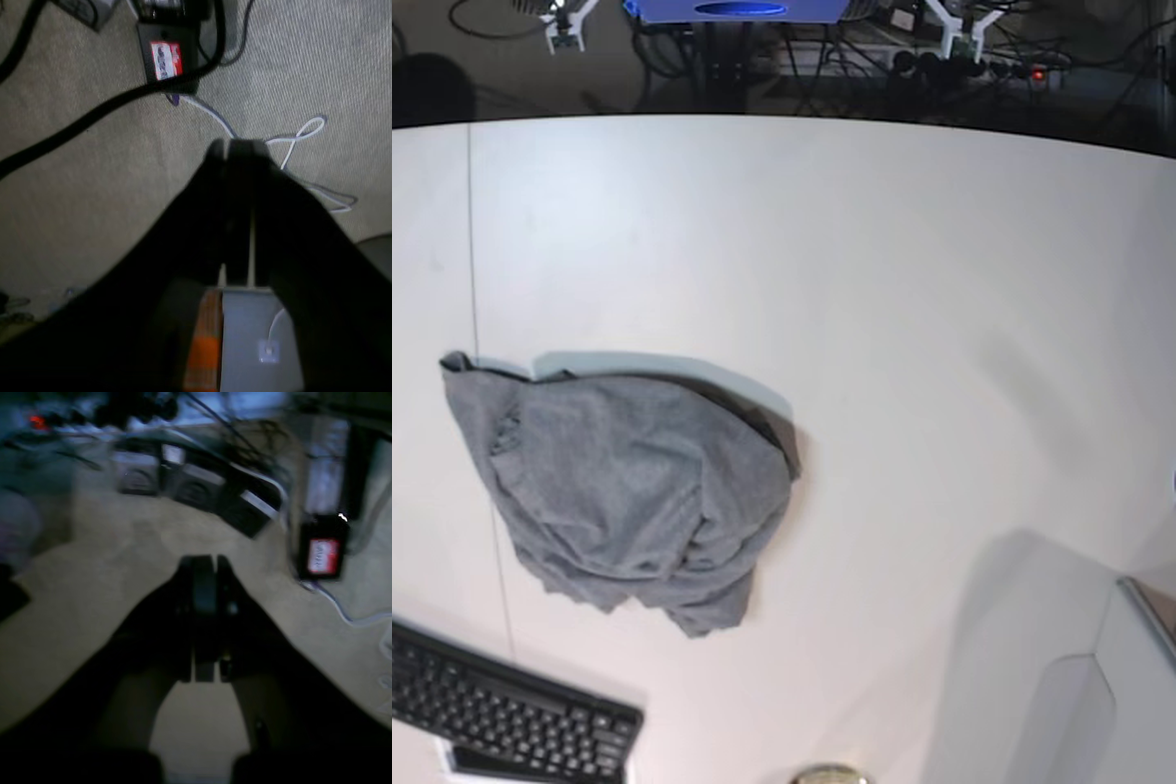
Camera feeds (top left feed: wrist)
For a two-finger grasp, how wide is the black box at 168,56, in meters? 0.097
